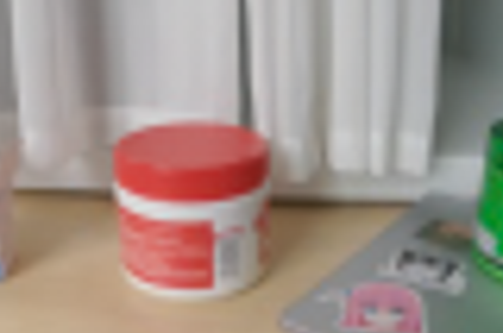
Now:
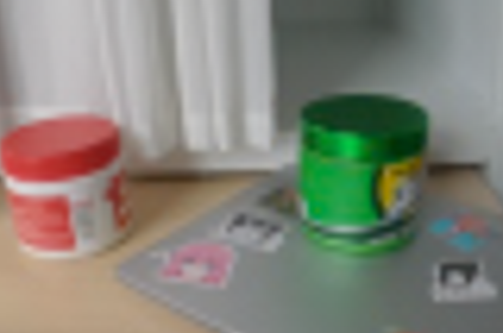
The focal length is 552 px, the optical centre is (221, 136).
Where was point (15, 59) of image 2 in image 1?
[118, 51]
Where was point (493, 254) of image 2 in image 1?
out of view
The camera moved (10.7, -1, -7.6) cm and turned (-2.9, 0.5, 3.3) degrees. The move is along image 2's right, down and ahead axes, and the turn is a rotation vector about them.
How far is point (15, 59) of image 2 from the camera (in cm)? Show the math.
In image 1: (118, 51)
Lens distortion: too large to triangulate
Depth ≈ 49.8 cm
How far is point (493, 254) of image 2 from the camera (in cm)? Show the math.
In image 1: out of view, so can't triangulate
Depth ≈ 34.5 cm
